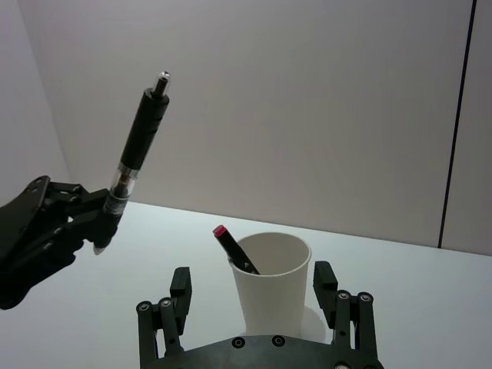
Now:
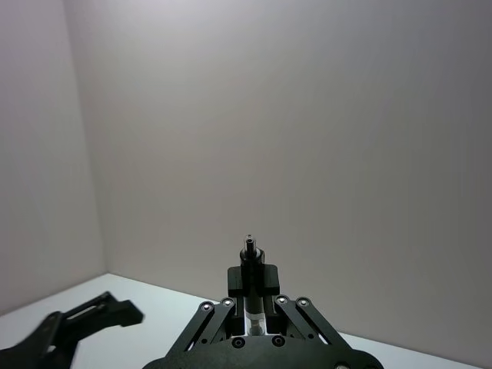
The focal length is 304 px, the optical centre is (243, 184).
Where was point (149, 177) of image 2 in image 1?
[109, 86]
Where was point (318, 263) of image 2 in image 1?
[287, 166]
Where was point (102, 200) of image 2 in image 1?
[57, 115]
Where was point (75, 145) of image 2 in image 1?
[17, 48]
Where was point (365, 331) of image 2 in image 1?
[327, 225]
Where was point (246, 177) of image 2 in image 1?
[216, 82]
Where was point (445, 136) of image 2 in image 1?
[417, 31]
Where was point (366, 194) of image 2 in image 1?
[336, 94]
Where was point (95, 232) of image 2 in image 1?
[54, 149]
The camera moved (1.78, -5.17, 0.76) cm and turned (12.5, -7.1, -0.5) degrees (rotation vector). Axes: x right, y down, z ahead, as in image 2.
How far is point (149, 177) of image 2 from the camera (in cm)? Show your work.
Same point in image 1: (109, 86)
Lens distortion: small
Without the rotation = (109, 86) rotated by (-12.5, 7.1, 0.5) degrees = (157, 157)
Disparity in y = 157 - 177 = -20 px
Pixels from centre = 157 - 184 = -27 px
Depth = (focal length × move down - pixels from centre × move ahead) / disparity = (304 × (-5.17) - (-27) × 0.76) / (-20) = (-1571.68 - (-20.52)) / (-20) = -1551.16 / (-20) = 77.6 cm
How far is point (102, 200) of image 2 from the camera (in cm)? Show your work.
Same point in image 1: (57, 115)
Lens distortion: small
Without the rotation = (57, 115) rotated by (-12.5, 7.1, 0.5) degrees = (109, 183)
Disparity in y = 183 - 200 = -17 px
Pixels from centre = 183 - 184 = -1 px
Depth = (focal length × move down - pixels from centre × move ahead) / disparity = (304 × (-5.17) - (-1) × 0.76) / (-17) = (-1571.68 - (-0.76)) / (-17) = -1570.92 / (-17) = 92.4 cm
